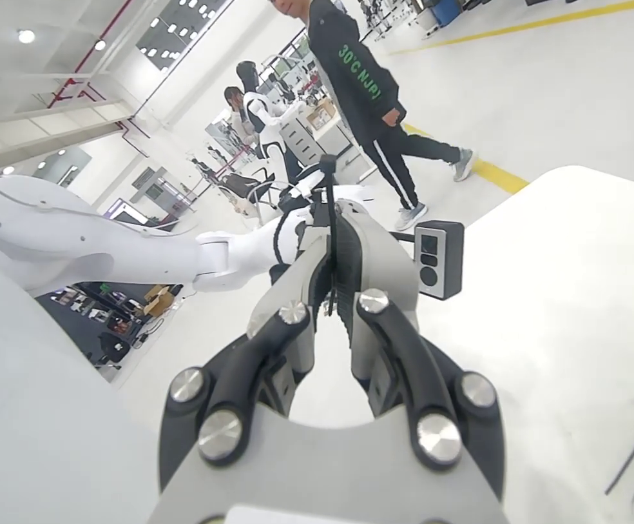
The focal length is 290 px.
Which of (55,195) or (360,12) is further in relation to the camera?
(360,12)

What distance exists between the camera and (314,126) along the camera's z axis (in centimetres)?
279.9

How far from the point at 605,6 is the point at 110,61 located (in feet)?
24.003

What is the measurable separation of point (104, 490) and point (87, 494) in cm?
1.3

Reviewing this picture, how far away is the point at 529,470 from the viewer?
36.0 cm

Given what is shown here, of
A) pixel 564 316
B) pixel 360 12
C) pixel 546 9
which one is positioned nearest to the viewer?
pixel 564 316

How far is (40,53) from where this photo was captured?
14.772 ft

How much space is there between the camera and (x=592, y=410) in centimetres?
34.8

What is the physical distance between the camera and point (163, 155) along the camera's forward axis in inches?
240.35

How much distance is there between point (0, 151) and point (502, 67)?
6.644 metres

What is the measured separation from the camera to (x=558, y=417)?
36.6cm

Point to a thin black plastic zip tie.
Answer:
(329, 190)

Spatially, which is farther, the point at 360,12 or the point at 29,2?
the point at 360,12

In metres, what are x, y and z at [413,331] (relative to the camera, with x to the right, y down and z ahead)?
(0.027, 0.018, 0.079)

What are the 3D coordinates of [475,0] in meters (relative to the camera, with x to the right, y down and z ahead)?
(2.307, -3.792, 3.650)

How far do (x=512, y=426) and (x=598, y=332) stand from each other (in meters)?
0.172

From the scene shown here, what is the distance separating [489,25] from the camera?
3.023 meters

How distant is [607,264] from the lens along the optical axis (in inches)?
16.41
